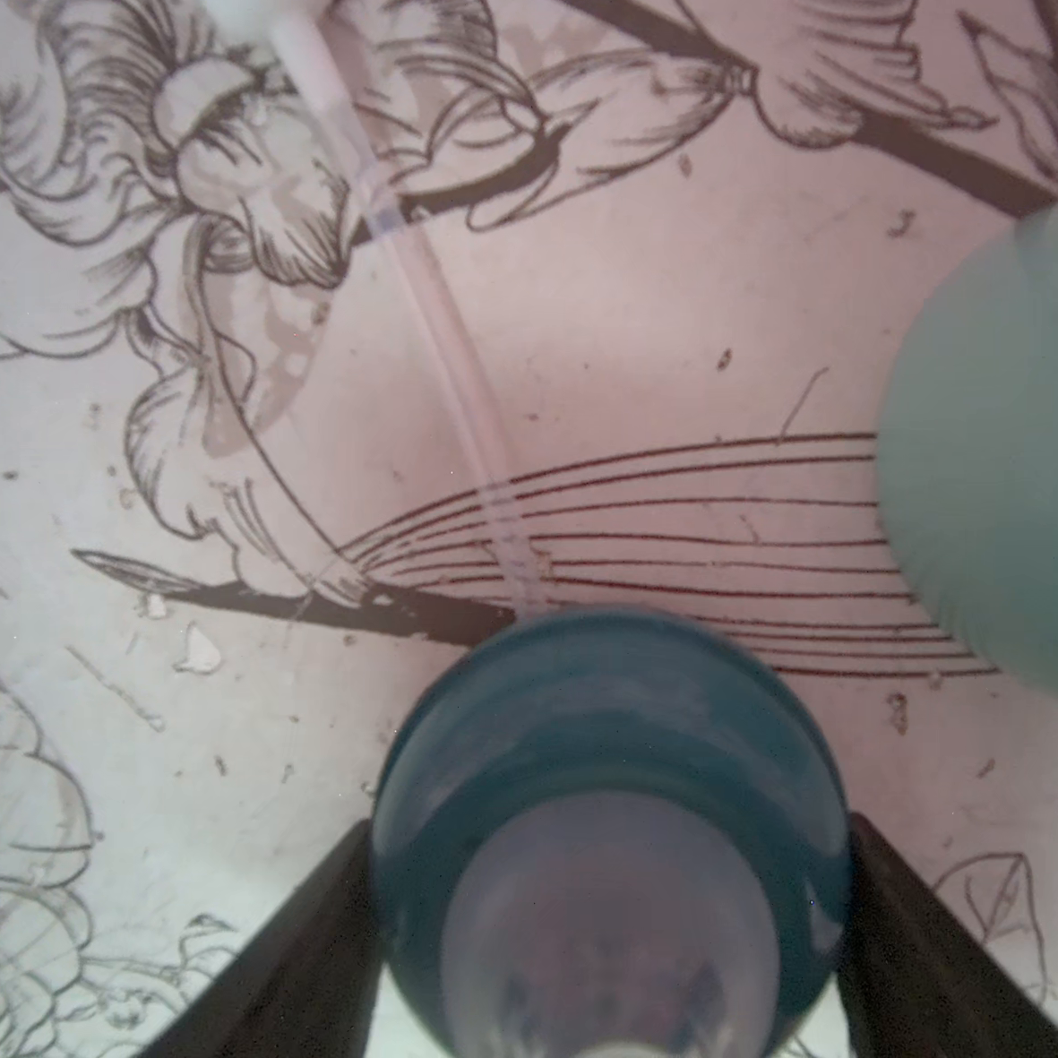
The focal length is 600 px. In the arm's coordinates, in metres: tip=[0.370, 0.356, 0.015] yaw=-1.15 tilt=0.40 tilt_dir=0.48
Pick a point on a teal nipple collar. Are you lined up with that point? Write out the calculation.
Teal nipple collar: at (602, 726)
Where the gripper would land: (611, 841)
Gap right in the picture ≈ 0.000 m
Gap up in the picture ≈ 0.029 m
Picture right, in the arm's axes = (cos(yaw), sin(yaw)) = (cos(-1.15), sin(-1.15)) = (0.408, -0.913)
Picture up, in the arm's axes = (-sin(yaw), cos(yaw)) = (0.913, 0.408)
Move = gap right * picture right + gap up * picture up = 0.000 * (0.408, -0.913) + 0.029 * (0.913, 0.408) = (0.026, 0.012) m
New position = tip + move = (0.370, 0.356) + (0.026, 0.012) = (0.396, 0.368) m
Length of the move = sqrt(0.026^2 + 0.012^2) = 0.029 m
Lined up (within 0.02 m)? 0.029 >= 0.02, so no
